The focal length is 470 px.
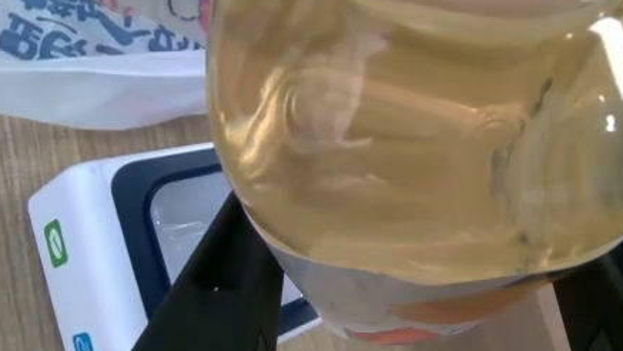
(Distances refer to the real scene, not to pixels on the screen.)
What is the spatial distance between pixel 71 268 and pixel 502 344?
1.134 ft

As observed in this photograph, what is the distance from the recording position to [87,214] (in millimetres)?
188

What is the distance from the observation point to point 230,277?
0.084 m

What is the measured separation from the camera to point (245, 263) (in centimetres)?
8.6

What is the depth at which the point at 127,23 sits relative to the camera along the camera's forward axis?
0.883ft

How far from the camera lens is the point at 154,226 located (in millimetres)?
196

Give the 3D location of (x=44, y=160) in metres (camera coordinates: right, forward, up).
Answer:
(-0.123, 0.232, 0.007)

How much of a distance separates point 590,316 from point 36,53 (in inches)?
10.08

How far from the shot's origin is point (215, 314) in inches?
2.99

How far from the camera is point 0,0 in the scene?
23.7 cm

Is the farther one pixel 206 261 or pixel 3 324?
pixel 3 324

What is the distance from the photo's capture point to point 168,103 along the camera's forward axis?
8.16 inches

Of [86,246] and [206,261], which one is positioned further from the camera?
[86,246]

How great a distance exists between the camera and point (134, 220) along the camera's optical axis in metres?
0.193

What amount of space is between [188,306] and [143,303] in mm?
121

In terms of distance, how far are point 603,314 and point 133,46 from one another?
0.843 feet

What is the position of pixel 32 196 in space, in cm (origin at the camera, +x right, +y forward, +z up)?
(-11.9, 21.4, -0.9)

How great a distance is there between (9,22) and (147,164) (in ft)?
0.356

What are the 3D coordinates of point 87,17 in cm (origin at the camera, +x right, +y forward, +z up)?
(-11.7, 25.8, 8.3)
